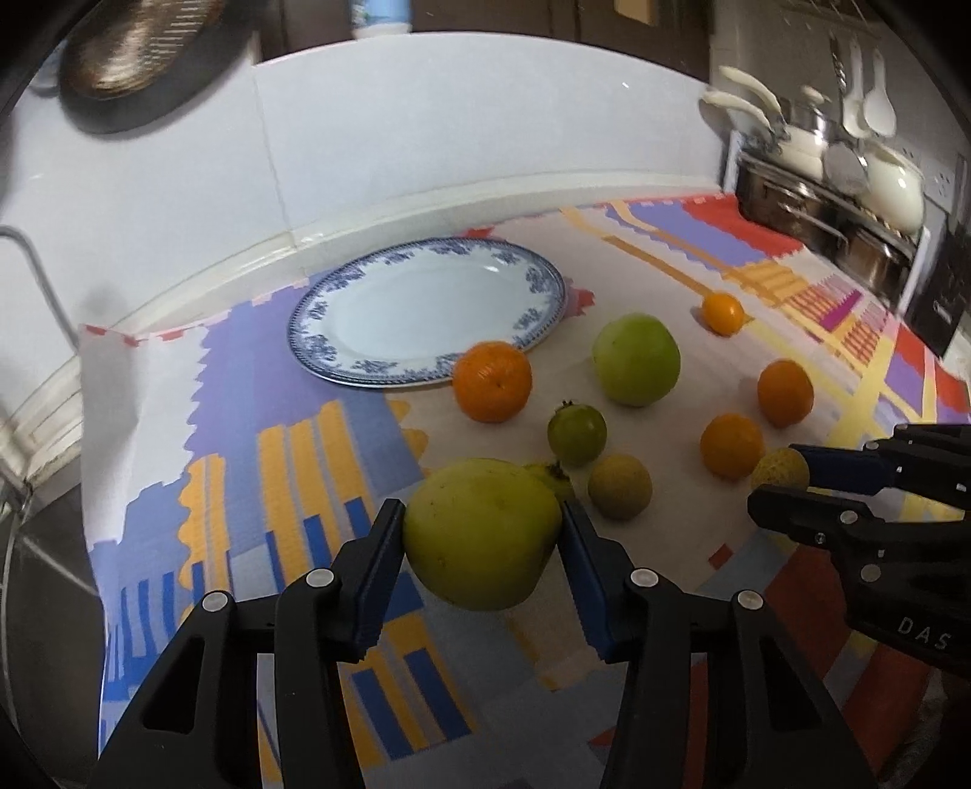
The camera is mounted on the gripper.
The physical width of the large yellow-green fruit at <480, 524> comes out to 4.5 centimeters.
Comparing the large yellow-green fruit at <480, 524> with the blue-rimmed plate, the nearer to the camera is the large yellow-green fruit.
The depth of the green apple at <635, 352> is 17.1 centimeters.
